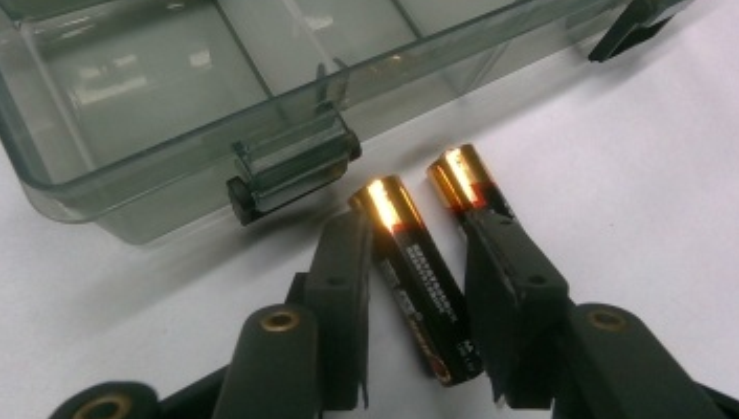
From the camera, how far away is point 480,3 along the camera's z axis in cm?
10.9

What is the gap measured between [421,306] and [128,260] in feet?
0.219

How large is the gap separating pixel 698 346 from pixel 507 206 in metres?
0.071

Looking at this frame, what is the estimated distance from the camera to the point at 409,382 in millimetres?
107

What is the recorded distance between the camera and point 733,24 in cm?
16.9

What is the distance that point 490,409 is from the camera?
109 millimetres

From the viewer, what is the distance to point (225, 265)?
107 millimetres

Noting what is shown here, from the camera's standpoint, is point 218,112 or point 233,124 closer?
point 233,124

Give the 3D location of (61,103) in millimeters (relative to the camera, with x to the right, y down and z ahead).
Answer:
(-74, -25, 110)

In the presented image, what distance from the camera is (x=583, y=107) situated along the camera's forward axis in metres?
0.143

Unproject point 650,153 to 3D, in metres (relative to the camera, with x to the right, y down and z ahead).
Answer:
(0.089, -0.018, 0.143)

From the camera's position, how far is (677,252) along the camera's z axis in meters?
0.134

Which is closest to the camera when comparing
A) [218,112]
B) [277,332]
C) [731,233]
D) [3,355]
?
[277,332]

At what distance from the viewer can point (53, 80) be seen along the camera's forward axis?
0.111 metres

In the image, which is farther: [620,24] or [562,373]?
[620,24]

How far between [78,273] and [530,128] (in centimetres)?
12.4

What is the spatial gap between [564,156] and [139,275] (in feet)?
0.392

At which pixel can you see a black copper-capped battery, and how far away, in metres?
(417,283), 0.095 metres
